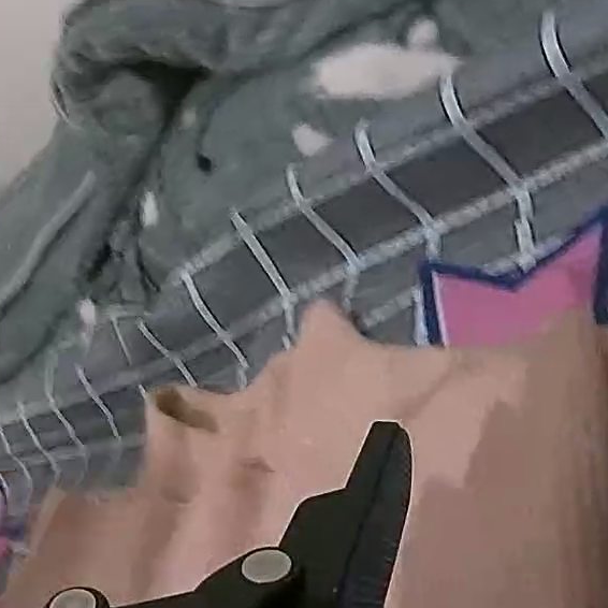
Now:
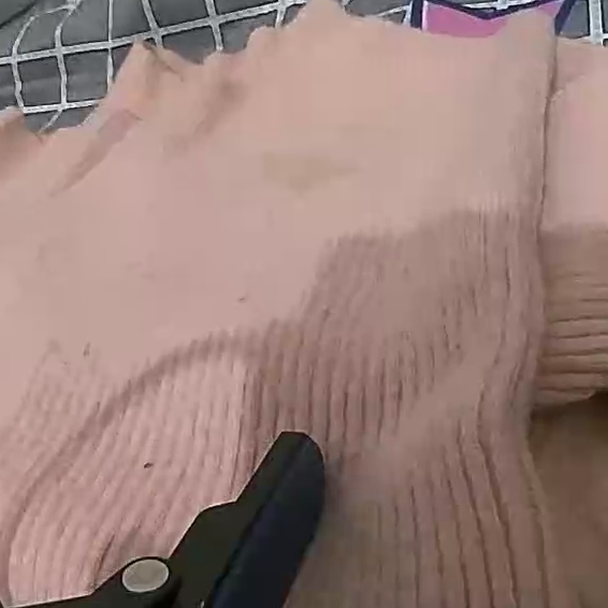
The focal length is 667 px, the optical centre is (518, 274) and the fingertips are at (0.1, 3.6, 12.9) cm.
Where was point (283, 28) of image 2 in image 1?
[292, 352]
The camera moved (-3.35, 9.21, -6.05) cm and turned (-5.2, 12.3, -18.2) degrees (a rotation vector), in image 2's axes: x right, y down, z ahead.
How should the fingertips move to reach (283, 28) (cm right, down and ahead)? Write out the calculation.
Match in image 1: (292, 352)
Lens distortion: large, but it has little effect on this depth
Corrected for the turn = (292, 352) rotated by (5.2, -12.3, 18.2) degrees = (115, 191)
Shift in x = 115 - 283 = -168 px
Pixels from centre = 115 - 518 = -403 px
Depth = (focal length * move right - pixels from centre * move ahead) / shift = (667 * (-3.35) - (-403) * (-6.05)) / (-168) = (-2234.45 - 2438.15) / (-168) = -4672.6 / (-168) = 27.8 cm
Right of the camera ≈ -10.8 cm
Down from the camera ≈ -11.3 cm
Offset = (right, down, depth) - fingertips = (-10.8, -11.3, 27.8) - (0.1, 3.6, 12.9) = (-10.9, -14.9, 14.9) cm
Between the fingers? no
